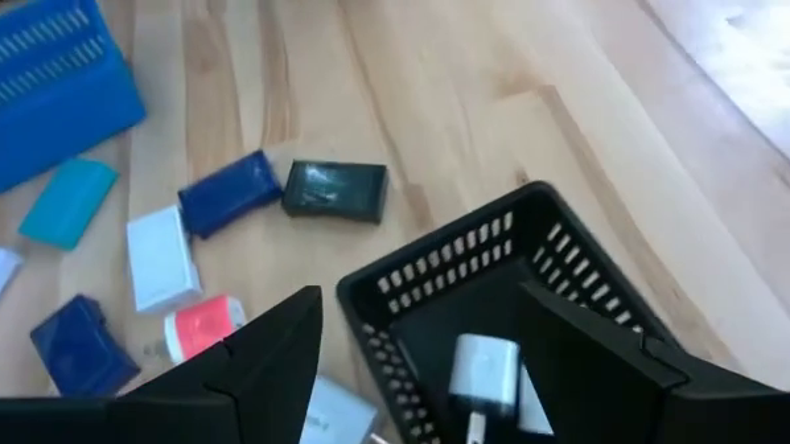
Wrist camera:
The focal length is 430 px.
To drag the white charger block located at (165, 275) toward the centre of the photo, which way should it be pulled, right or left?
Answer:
Right.
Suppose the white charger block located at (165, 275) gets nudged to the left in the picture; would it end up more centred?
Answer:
No.
